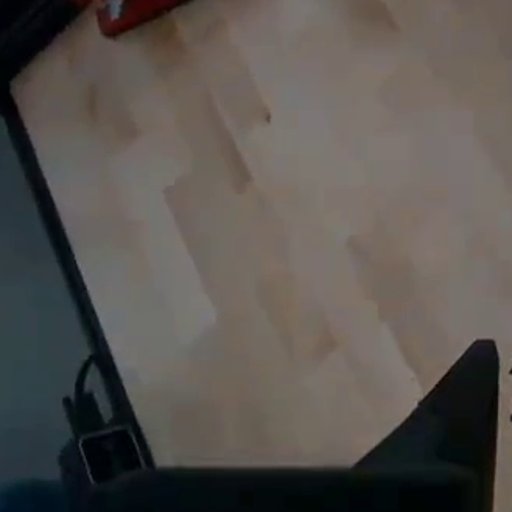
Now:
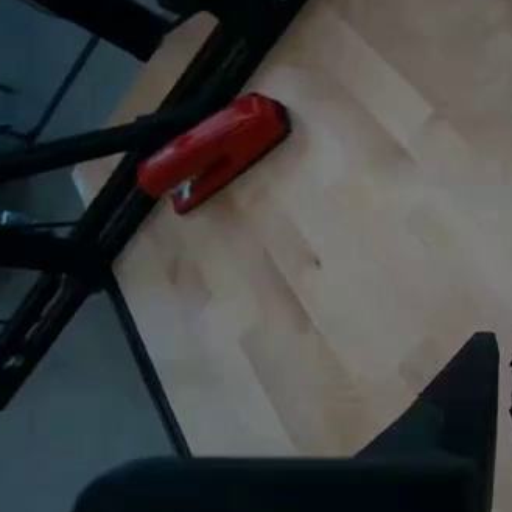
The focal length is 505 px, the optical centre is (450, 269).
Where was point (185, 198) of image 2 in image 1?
[115, 17]
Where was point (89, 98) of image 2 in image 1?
out of view
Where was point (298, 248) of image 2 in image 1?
[247, 98]
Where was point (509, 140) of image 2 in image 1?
[507, 19]
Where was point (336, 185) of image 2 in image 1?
[303, 35]
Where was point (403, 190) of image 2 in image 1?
[380, 53]
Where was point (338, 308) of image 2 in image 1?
[285, 171]
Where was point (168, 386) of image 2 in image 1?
[72, 230]
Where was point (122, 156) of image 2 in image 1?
out of view
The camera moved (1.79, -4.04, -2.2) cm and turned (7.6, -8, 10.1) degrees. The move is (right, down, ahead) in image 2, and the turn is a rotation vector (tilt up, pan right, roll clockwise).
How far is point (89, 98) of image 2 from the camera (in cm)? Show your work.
Same point in image 1: out of view, so can't triangulate
Estimated depth: about 212.0 cm
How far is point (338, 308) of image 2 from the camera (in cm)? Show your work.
Same point in image 1: (285, 171)
Lens distortion: small
With the camera's turn undone = (285, 171) rotated by (-7.6, 8, -10.1) degrees = (353, 264)
Parallax in y = 264 - 308 = -44 px
Pixels from centre = 264 - 269 = -5 px
Depth = (focal length * move down - pixels from centre * move ahead) / parallax = (505 * (-4.04) - (-5) * (-2.2)) / (-44) = (-2040.2 - 11) / (-44) = -2051.2 / (-44) = 46.6 cm
